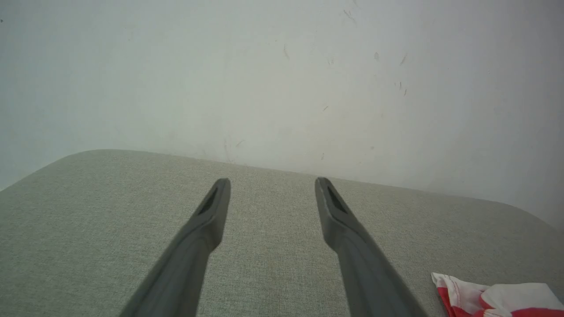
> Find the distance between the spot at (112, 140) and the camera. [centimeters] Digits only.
57.7
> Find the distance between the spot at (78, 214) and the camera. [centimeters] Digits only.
26.0
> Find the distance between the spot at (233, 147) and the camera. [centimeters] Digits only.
58.6
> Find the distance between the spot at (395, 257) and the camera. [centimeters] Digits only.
26.6
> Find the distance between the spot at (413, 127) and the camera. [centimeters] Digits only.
56.1
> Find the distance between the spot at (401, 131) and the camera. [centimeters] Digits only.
56.8
